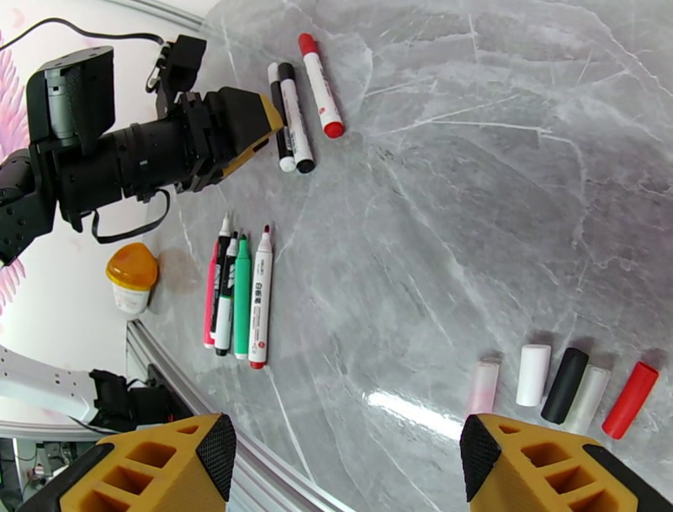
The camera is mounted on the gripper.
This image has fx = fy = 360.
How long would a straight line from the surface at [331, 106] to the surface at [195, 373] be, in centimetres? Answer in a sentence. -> From the surface at [331, 106] to the surface at [195, 373] it is 36.6 centimetres.
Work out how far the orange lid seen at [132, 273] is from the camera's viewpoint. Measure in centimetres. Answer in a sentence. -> From the lens, the orange lid seen at [132, 273] is about 50.7 centimetres away.
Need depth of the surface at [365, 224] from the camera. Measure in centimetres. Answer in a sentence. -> Measured from the camera, the surface at [365, 224] is 25.6 centimetres away.
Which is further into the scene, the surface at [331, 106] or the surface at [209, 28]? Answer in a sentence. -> Of the surface at [331, 106] and the surface at [209, 28], the one sitting further away is the surface at [209, 28].
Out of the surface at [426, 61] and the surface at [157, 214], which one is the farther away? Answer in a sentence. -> Between the surface at [426, 61] and the surface at [157, 214], the one lying at greater depth is the surface at [157, 214].
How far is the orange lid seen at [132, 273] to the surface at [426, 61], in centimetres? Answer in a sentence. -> Going straight from the orange lid seen at [132, 273] to the surface at [426, 61] covers 52.4 centimetres.
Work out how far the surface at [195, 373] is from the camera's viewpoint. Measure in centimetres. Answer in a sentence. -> The estimated depth of the surface at [195, 373] from the camera is 42.4 centimetres.
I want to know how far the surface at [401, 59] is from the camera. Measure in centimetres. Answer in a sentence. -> The estimated depth of the surface at [401, 59] from the camera is 24.6 centimetres.
